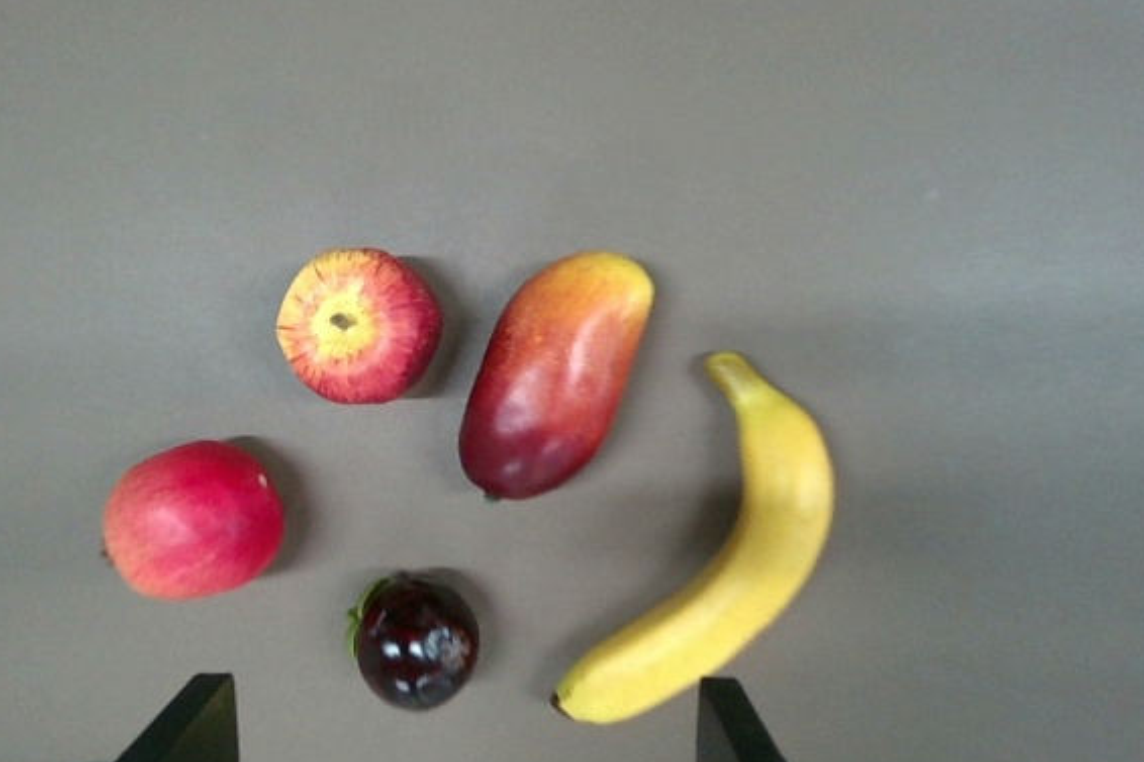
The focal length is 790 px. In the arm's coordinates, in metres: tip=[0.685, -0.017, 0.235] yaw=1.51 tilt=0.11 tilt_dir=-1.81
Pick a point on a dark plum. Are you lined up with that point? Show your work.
Dark plum: pixel (419, 639)
Going straight down, the gripper lands at: (546, 514)
Error right in the picture ≈ -0.056 m
Error up in the picture ≈ -0.049 m
Picture right, in the arm's axes = (cos(yaw), sin(yaw)) = (cos(1.51), sin(1.51)) = (0.061, 0.998)
Picture up, in the arm's axes = (-sin(yaw), cos(yaw)) = (-0.998, 0.061)
Move = error right × picture right + error up × picture up = -0.056 × (0.061, 0.998) + (-0.049) × (-0.998, 0.061) = (0.045, -0.059) m
Target = tip + move = (0.685, -0.017) + (0.045, -0.059) = (0.730, -0.076) m
Length of the move = √(0.045² + (-0.059)²) = 0.074 m
Lined up (within 0.02 m)? 0.074 ≥ 0.02, so no
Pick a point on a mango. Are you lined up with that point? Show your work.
Mango: pixel (556, 372)
Going straight down, the gripper lands at: (546, 514)
Error right in the picture ≈ 0.010 m
Error up in the picture ≈ 0.072 m
Picture right, in the arm's axes = (cos(yaw), sin(yaw)) = (cos(1.51), sin(1.51)) = (0.061, 0.998)
Picture up, in the arm's axes = (-sin(yaw), cos(yaw)) = (-0.998, 0.061)
Move = error right × picture right + error up × picture up = 0.010 × (0.061, 0.998) + 0.072 × (-0.998, 0.061) = (-0.071, 0.014) m
Target = tip + move = (0.685, -0.017) + (-0.071, 0.014) = (0.614, -0.003) m
Length of the move = √((-0.071)² + 0.014²) = 0.072 m
Lined up (within 0.02 m)? 0.072 ≥ 0.02, so no
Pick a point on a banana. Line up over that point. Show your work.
Banana: pixel (728, 558)
Going straight down, the gripper lands at: (546, 514)
Error right in the picture ≈ 0.085 m
Error up in the picture ≈ -0.015 m
Picture right, in the arm's axes = (cos(yaw), sin(yaw)) = (cos(1.51), sin(1.51)) = (0.061, 0.998)
Picture up, in the arm's axes = (-sin(yaw), cos(yaw)) = (-0.998, 0.061)
Move = error right × picture right + error up × picture up = 0.085 × (0.061, 0.998) + (-0.015) × (-0.998, 0.061) = (0.020, 0.084) m
Target = tip + move = (0.685, -0.017) + (0.020, 0.084) = (0.705, 0.067) m
Length of the move = √(0.020² + 0.084²) = 0.086 m
Lined up to begin with (within 0.02 m)? 0.086 ≥ 0.02, so no
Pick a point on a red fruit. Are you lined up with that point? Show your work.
Red fruit: pixel (191, 520)
Going straight down, the gripper lands at: (546, 514)
Error right in the picture ≈ -0.154 m
Error up in the picture ≈ 0.009 m
Picture right, in the arm's axes = (cos(yaw), sin(yaw)) = (cos(1.51), sin(1.51)) = (0.061, 0.998)
Picture up, in the arm's axes = (-sin(yaw), cos(yaw)) = (-0.998, 0.061)
Move = error right × picture right + error up × picture up = -0.154 × (0.061, 0.998) + 0.009 × (-0.998, 0.061) = (-0.018, -0.153) m
Target = tip + move = (0.685, -0.017) + (-0.018, -0.153) = (0.667, -0.170) m
Length of the move = √((-0.018)² + (-0.153)²) = 0.154 m
Lined up (within 0.02 m)? 0.154 ≥ 0.02, so no
